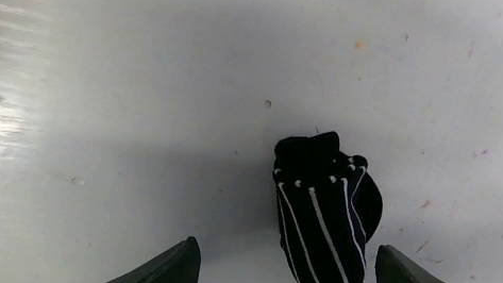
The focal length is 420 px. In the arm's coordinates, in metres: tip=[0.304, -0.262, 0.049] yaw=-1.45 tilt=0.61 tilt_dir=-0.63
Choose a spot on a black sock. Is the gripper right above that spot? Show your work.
Black sock: pixel (321, 227)
Where the gripper would land: (253, 208)
Gap right in the image ≈ 0.014 m
Gap up in the image ≈ 0.006 m (as if seen from straight overhead; perspective puts the point's pixel below the landing spot)
Image right, in the arm's axes = (cos(yaw), sin(yaw)) = (cos(-1.45), sin(-1.45)) = (0.121, -0.993)
Image up, in the arm's axes = (-sin(yaw), cos(yaw)) = (0.993, 0.121)
Move = gap right × image right + gap up × image up = 0.014 × (0.121, -0.993) + 0.006 × (0.993, 0.121) = (0.008, -0.013) m
Goal = tip + move = (0.304, -0.262) + (0.008, -0.013) = (0.312, -0.275) m
Length of the move = √(0.008² + (-0.013)²) = 0.015 m
Lined up (within 0.02 m)? 0.015 < 0.02, so yes
